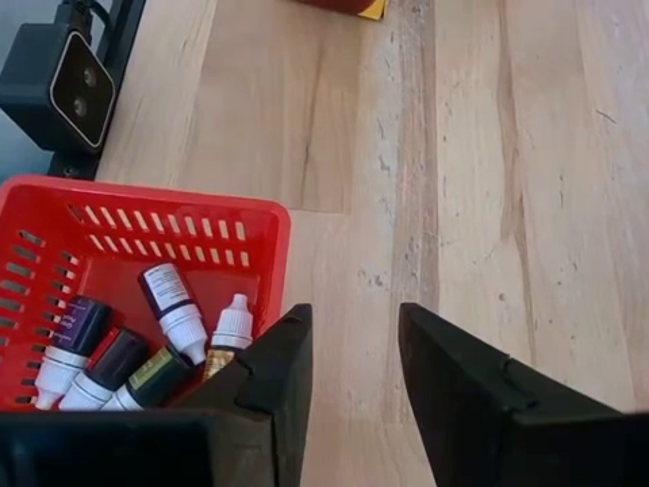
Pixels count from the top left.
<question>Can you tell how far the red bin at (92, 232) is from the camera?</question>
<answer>19.3 centimetres.</answer>
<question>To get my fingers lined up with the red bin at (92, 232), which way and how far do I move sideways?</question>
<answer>Left 10.8 centimetres.</answer>
